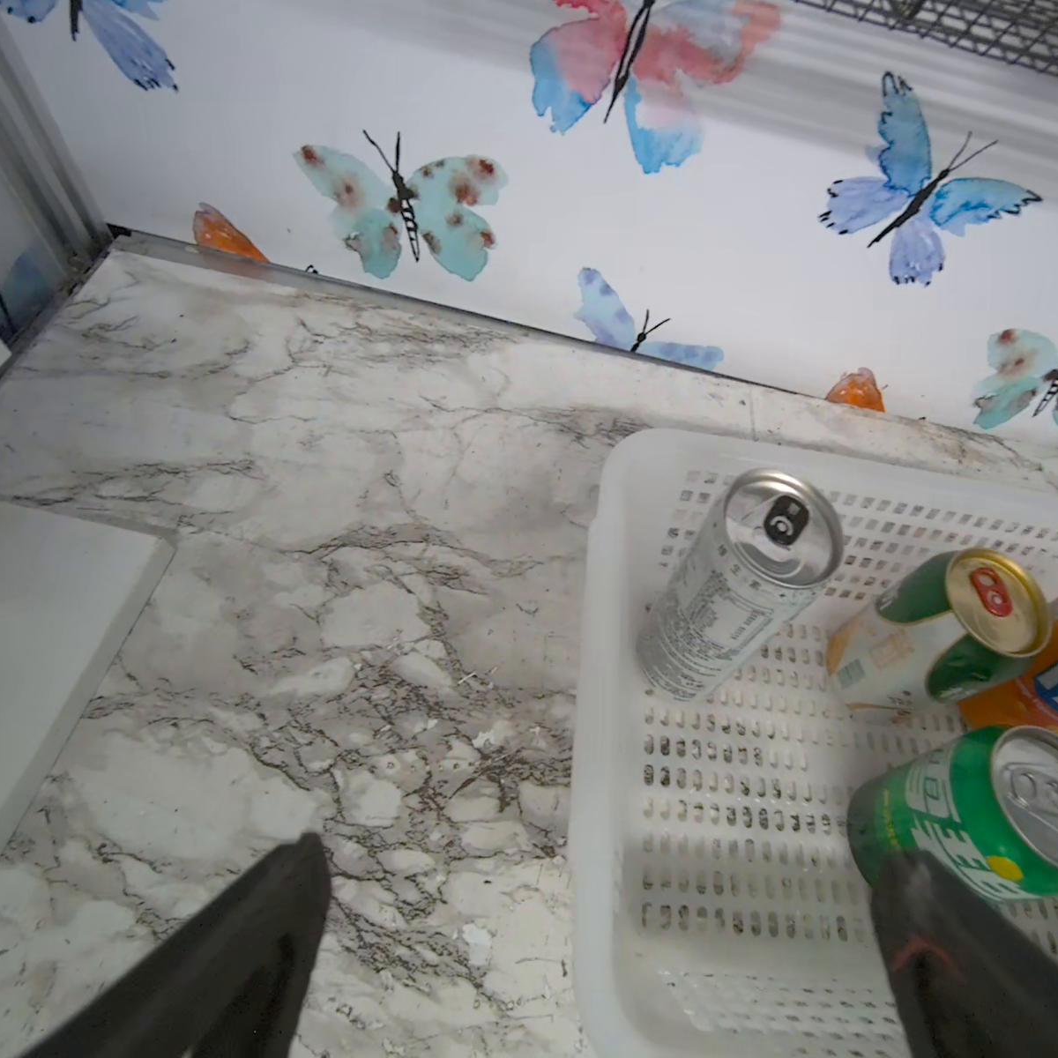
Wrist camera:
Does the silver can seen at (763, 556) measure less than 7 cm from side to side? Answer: yes
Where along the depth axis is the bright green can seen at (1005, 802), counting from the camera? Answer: 23.7 cm
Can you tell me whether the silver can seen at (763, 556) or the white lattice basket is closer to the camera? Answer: the silver can
